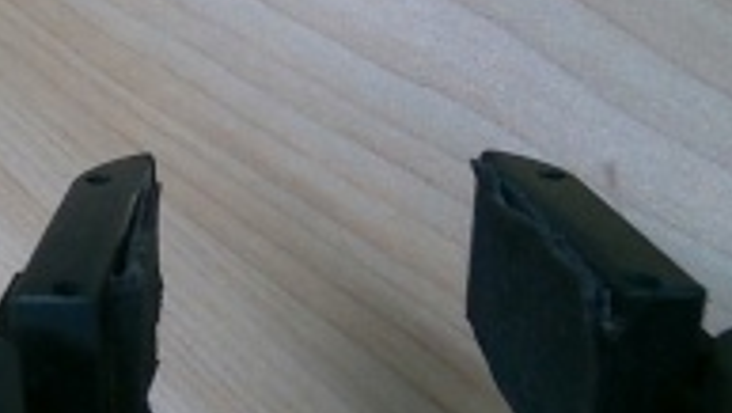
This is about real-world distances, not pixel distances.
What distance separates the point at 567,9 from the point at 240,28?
0.060 m

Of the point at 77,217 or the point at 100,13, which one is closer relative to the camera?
the point at 77,217

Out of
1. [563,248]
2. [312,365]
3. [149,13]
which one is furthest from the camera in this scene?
[149,13]

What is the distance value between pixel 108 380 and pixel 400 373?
7.4 cm

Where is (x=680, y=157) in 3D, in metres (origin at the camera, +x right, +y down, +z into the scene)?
(0.051, -0.008, 0.144)

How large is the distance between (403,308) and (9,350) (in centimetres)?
8.3

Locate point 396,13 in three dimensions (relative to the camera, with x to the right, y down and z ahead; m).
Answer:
(0.005, -0.036, 0.156)

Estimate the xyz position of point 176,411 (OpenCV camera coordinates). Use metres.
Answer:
(-0.032, 0.035, 0.138)

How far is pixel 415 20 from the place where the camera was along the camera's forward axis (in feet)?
0.508

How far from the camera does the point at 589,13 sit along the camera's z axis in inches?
6.00

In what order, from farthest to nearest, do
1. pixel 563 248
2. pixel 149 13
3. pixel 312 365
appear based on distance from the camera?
pixel 149 13 → pixel 312 365 → pixel 563 248

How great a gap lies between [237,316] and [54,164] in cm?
4.7

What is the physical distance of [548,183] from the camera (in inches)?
3.60

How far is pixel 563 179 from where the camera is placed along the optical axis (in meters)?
0.093

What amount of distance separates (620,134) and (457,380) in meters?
0.050

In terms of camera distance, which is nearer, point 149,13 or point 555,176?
point 555,176

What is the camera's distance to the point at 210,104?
0.154 meters

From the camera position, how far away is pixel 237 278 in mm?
144

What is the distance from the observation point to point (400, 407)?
5.36 inches

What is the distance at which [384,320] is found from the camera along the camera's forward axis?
140 millimetres

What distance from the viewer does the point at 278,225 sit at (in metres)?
0.146

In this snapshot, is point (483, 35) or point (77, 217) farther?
point (483, 35)

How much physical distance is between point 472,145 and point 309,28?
0.126ft
